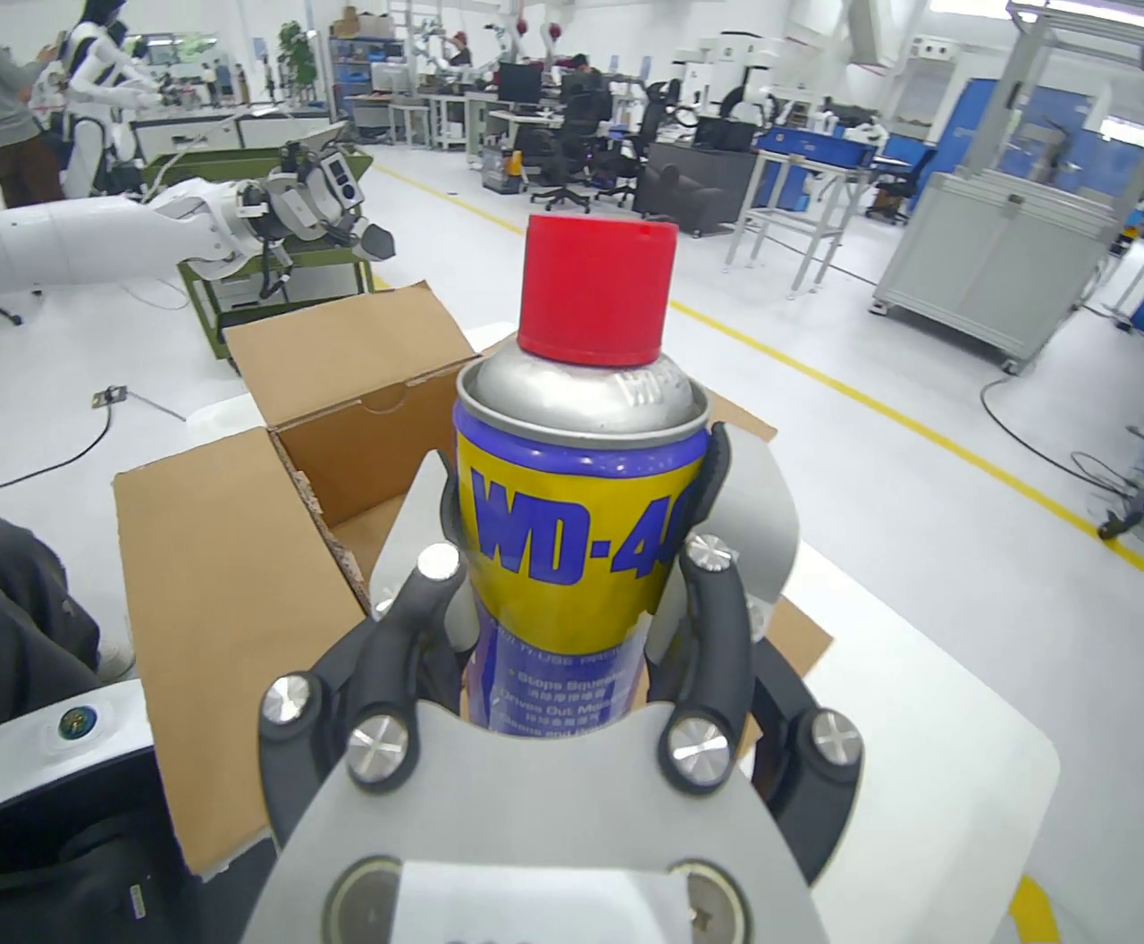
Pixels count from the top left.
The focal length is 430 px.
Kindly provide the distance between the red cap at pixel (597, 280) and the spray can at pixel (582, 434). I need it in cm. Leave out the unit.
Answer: 3.0
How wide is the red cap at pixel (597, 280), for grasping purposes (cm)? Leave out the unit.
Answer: 3.1
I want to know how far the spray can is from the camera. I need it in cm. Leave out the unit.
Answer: 8.2
